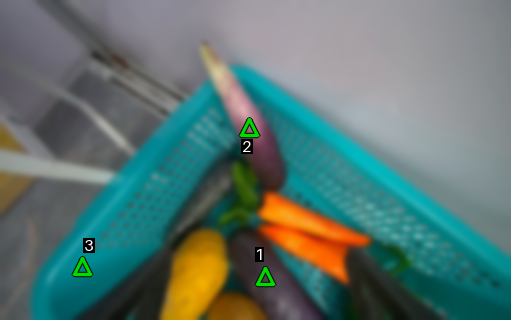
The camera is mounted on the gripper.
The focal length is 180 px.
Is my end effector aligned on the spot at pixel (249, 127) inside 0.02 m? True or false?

False.

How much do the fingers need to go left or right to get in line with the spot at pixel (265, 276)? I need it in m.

From here, 0.010 m right.

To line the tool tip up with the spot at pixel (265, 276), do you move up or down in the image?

I'd say down.

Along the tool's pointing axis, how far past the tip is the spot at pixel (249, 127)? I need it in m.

0.107 m along the approach axis.

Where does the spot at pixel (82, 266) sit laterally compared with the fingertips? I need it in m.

Close to 0.155 m left.

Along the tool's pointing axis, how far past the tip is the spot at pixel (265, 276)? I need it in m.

0.053 m from the fingertips.

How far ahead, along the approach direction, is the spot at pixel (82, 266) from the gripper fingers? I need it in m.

0.041 m ahead.

